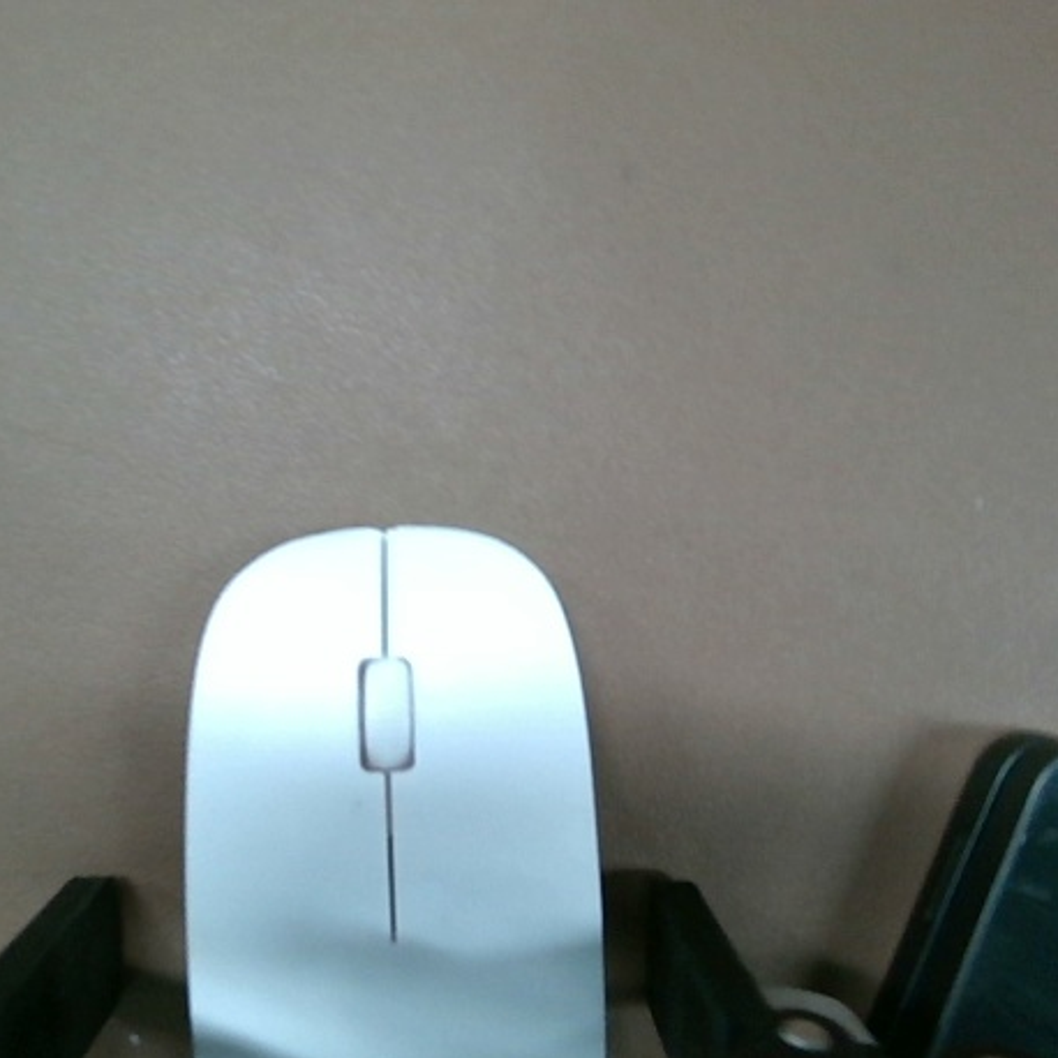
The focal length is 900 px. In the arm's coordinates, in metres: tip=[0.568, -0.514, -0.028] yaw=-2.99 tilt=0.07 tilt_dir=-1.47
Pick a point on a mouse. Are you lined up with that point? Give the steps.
Mouse: pixel (391, 825)
Where the gripper would land: (385, 902)
Error right in the picture ≈ 0.004 m
Error up in the picture ≈ 0.025 m
Picture right, in the arm's axes = (cos(yaw), sin(yaw)) = (cos(-2.99), sin(-2.99)) = (-0.989, -0.151)
Picture up, in the arm's axes = (-sin(yaw), cos(yaw)) = (0.151, -0.989)
Move = error right * picture right + error up * picture up = 0.004 * (-0.989, -0.151) + 0.025 * (0.151, -0.989) = (0.000, -0.025) m
Target = tip + move = (0.568, -0.514) + (0.000, -0.025) = (0.568, -0.539) m
Distance to move = sqrt(0.000^2 + (-0.025)^2) = 0.025 m
Lined up (within 0.02 m)? 0.025 >= 0.02, so no
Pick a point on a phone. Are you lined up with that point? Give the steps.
Phone: pixel (1038, 945)
Where the gripper would land: (385, 902)
Error right in the picture ≈ 0.098 m
Error up in the picture ≈ 0.005 m, after correcting for the viewing angle (in raw pixels, the point is below the landing spot)
Picture right, in the arm's axes = (cos(yaw), sin(yaw)) = (cos(-2.99), sin(-2.99)) = (-0.989, -0.151)
Picture up, in the arm's axes = (-sin(yaw), cos(yaw)) = (0.151, -0.989)
Move = error right * picture right + error up * picture up = 0.098 * (-0.989, -0.151) + 0.005 * (0.151, -0.989) = (-0.096, -0.020) m
Target = tip + move = (0.568, -0.514) + (-0.096, -0.020) = (0.472, -0.534) m
Distance to move = sqrt((-0.096)^2 + (-0.020)^2) = 0.098 m
Lined up (within 0.02 m)? 0.098 >= 0.02, so no
